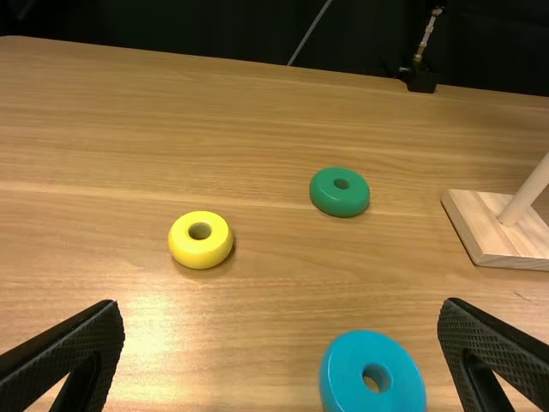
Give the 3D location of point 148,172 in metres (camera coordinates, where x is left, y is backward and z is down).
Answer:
(0.126, -0.327, -0.031)

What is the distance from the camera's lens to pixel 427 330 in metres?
0.237

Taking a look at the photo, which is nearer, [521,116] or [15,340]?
[15,340]

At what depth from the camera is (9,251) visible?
24.3 centimetres

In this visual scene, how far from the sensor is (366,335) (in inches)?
8.17

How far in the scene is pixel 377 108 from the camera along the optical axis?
49.4cm

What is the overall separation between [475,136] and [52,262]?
516 millimetres

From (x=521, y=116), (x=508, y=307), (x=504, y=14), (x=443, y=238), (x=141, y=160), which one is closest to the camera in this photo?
(x=508, y=307)

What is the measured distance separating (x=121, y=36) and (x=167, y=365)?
0.608 metres

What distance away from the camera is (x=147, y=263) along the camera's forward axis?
0.250m

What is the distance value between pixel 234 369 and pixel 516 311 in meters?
0.220

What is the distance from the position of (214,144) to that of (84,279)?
196 mm

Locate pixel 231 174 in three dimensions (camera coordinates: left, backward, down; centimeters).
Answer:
(4.7, -33.9, -3.0)

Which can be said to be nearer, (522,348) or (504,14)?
(522,348)

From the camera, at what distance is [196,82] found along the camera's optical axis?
0.483m

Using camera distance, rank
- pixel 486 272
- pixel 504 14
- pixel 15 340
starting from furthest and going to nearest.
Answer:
pixel 504 14 → pixel 486 272 → pixel 15 340

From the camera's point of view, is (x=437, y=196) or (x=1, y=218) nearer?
(x=1, y=218)

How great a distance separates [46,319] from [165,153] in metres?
0.193

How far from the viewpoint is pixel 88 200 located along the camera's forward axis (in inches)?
11.38

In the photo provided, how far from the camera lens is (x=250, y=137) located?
395 millimetres

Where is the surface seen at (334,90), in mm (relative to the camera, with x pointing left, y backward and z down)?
(-90, -522, -177)

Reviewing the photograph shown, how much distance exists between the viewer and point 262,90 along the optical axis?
49.1 centimetres

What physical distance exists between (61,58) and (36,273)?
0.396m
